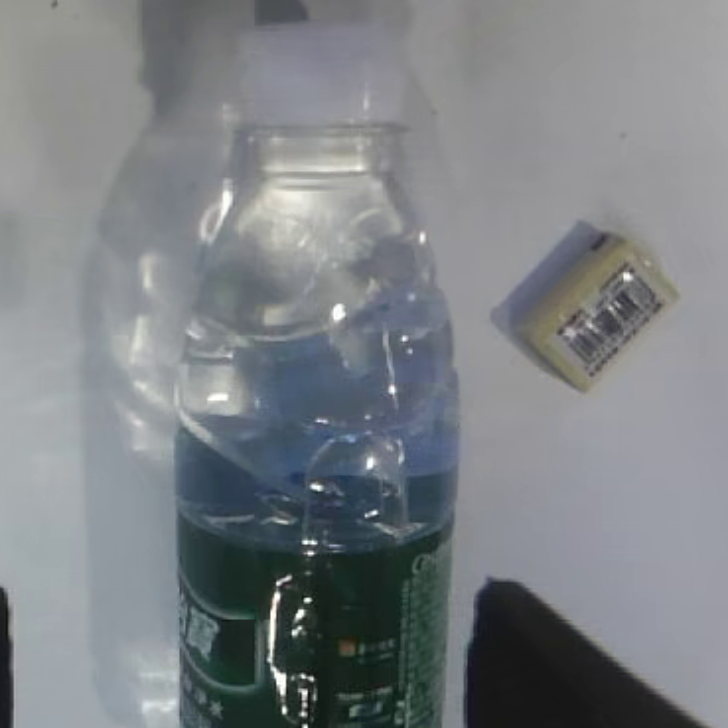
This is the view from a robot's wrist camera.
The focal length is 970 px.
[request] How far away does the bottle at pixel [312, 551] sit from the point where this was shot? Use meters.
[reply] 0.185 m.
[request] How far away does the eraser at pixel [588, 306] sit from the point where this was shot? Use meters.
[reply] 0.226 m.
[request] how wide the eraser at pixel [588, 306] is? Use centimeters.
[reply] 2.3 cm.
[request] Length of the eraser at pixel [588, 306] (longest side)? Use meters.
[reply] 0.033 m.
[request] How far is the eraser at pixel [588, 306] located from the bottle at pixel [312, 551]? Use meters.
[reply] 0.094 m.
